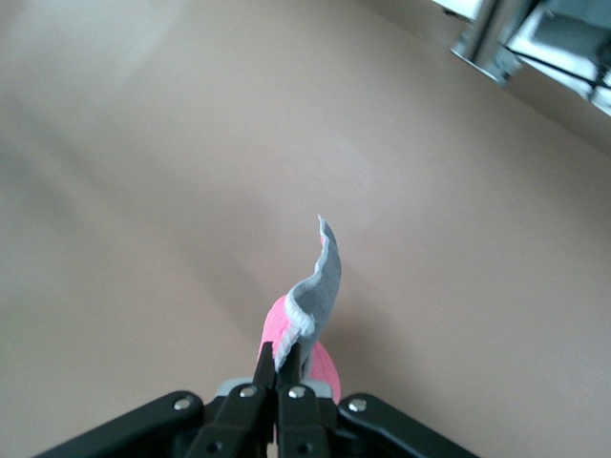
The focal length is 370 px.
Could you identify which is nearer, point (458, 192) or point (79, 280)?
point (458, 192)

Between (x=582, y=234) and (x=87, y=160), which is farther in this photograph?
(x=87, y=160)

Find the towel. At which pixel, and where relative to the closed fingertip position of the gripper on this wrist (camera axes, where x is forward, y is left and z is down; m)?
(315, 286), offset (0.026, -0.015, -0.031)

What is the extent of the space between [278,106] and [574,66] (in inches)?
14.83

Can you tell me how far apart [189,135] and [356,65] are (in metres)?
0.275

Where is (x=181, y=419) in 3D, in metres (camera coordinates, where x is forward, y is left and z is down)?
(0.104, 0.036, 0.054)

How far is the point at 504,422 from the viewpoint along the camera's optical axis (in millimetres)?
445

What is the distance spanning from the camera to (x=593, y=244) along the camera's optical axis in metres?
0.446

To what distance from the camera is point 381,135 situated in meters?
0.514

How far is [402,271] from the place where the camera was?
1.601ft

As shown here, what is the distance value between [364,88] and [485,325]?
35.9cm

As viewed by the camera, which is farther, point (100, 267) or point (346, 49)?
point (100, 267)

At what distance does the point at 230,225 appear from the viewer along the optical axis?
54.6cm

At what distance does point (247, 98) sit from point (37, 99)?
1.305ft

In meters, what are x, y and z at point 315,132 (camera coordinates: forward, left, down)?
(0.535, -0.011, -0.142)

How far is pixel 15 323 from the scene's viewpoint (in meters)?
0.606

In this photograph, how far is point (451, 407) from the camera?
18.04 inches

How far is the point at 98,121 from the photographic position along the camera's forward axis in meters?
0.616
